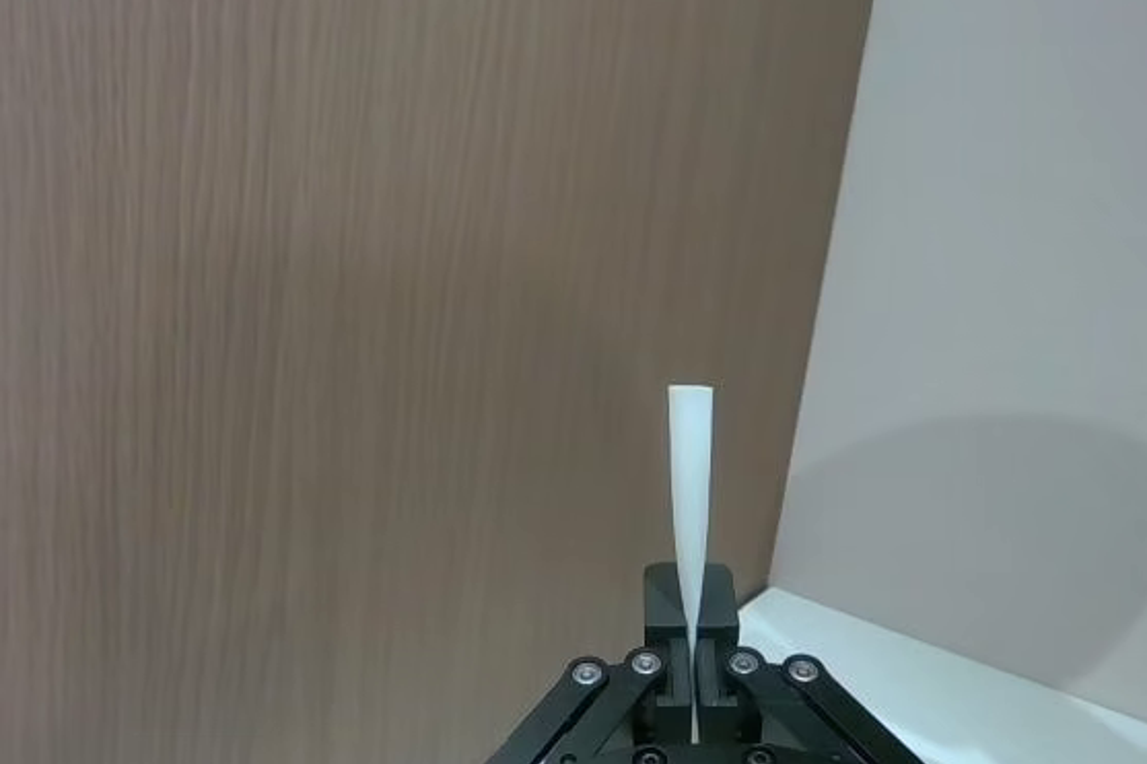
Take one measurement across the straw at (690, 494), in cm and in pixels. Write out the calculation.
True span: about 5.5 cm
Edges: (690, 386), (690, 655)
Apparent span = 655 - 386 = 269 px
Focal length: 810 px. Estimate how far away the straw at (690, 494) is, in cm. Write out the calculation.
Depth = focal length * true span / apparent span = 810 * 5.5 / 269 = 16.6 cm
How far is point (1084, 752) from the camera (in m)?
0.623
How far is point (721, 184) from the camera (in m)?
0.550
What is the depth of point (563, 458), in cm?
46.9
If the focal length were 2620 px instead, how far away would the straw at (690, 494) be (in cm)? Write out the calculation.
Depth = focal length * true span / apparent span = 2620 * 5.5 / 269 = 53.6 cm
